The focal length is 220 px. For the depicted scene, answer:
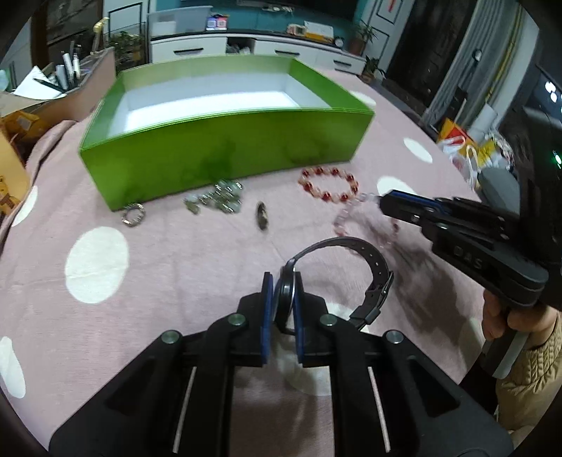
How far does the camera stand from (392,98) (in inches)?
78.80

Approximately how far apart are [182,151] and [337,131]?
14.7cm

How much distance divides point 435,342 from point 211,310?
0.653 feet

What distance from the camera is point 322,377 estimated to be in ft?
0.387

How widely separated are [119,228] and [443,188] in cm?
44.3

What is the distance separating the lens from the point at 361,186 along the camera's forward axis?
0.233m

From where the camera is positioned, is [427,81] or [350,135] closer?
[350,135]

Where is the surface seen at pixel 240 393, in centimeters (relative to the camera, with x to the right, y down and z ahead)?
(-2.6, 10.7, 10.3)

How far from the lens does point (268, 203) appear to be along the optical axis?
192 millimetres

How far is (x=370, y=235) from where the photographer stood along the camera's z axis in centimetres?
19.5

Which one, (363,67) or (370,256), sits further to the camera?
(363,67)

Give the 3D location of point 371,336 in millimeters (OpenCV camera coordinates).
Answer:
(35, 44, 70)

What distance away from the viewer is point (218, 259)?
0.154 meters

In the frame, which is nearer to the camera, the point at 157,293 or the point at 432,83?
the point at 157,293

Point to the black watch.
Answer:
(368, 257)

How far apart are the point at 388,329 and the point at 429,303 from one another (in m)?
0.060

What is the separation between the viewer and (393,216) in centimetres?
16.2

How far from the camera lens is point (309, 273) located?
0.161m
